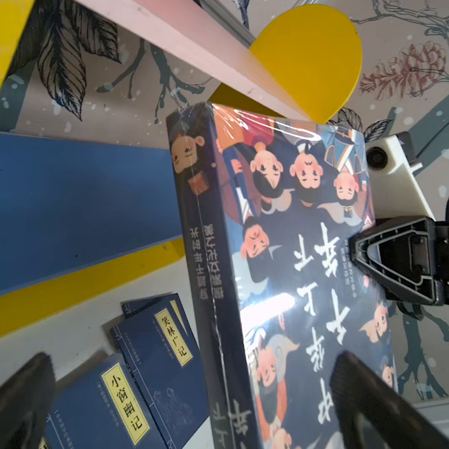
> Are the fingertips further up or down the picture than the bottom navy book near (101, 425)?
Up.
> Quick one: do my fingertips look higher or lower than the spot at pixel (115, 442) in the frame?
Higher.
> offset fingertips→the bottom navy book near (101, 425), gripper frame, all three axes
11.2cm left, 32.4cm down and 15.3cm forward.
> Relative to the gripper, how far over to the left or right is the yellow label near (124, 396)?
9.1cm left.
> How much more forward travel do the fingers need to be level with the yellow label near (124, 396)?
19.2cm.
